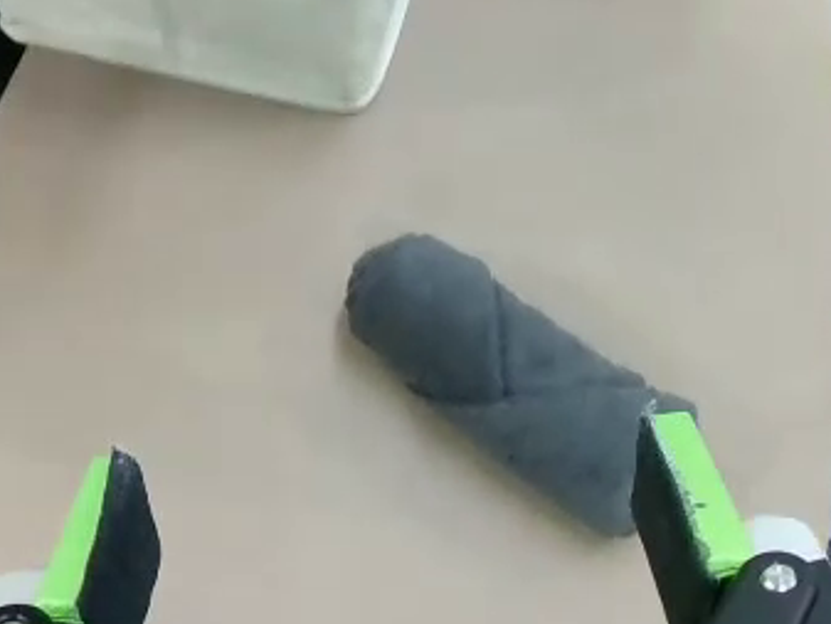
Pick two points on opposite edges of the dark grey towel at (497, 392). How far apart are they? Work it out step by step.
Physical size ≈ 7.4 cm
Edge pixels: (469, 435), (548, 319)
Size in the image = sqrt((548 - 469)^2 + (435 - 319)^2) = 140 px
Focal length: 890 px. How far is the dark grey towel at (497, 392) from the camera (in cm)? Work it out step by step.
Depth = focal length * physical size / size in the image = 890 * 7.4 / 140 = 47.0 cm
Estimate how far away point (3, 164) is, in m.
0.572
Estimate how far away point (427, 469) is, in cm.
48.7
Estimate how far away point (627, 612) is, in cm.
44.6
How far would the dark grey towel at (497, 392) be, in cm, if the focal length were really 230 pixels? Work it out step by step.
Depth = focal length * physical size / size in the image = 230 * 7.4 / 140 = 12.2 cm
